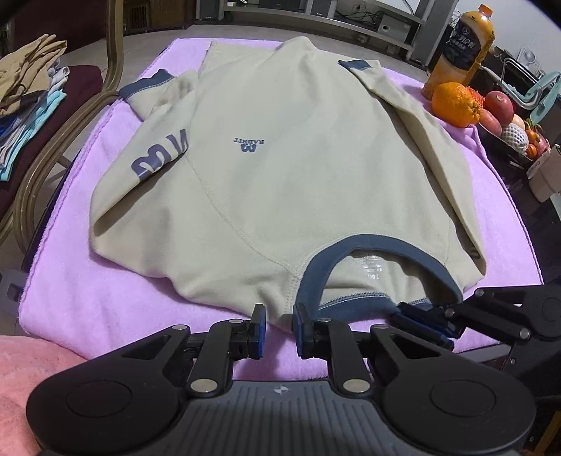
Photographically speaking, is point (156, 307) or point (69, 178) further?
point (69, 178)

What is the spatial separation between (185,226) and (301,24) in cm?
244.0

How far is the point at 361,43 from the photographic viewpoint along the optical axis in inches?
69.06

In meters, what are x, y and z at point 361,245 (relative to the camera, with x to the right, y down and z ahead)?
(0.070, -0.003, 0.226)

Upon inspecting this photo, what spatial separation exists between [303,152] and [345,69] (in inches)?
12.32

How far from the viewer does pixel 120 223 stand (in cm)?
19.0

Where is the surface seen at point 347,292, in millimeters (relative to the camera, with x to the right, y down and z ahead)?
(53, 36, 206)

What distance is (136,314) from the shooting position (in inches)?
6.76

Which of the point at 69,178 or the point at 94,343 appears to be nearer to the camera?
the point at 94,343

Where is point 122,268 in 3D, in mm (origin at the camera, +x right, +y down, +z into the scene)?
(-132, 16, 187)

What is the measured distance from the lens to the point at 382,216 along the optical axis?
0.255 metres

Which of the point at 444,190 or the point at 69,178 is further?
the point at 444,190

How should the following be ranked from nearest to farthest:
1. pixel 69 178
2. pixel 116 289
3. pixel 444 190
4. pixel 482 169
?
pixel 116 289 < pixel 69 178 < pixel 444 190 < pixel 482 169

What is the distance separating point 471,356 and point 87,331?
352mm

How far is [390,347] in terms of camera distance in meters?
0.077

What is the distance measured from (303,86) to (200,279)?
1.120 feet

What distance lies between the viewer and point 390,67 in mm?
1574

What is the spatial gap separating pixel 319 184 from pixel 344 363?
21.4cm

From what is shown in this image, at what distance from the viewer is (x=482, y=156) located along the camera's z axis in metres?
0.384

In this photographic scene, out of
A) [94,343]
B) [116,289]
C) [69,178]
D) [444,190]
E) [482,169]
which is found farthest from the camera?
[482,169]

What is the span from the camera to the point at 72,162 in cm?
23.8

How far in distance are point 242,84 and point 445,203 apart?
33.7cm

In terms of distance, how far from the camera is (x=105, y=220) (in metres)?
0.180
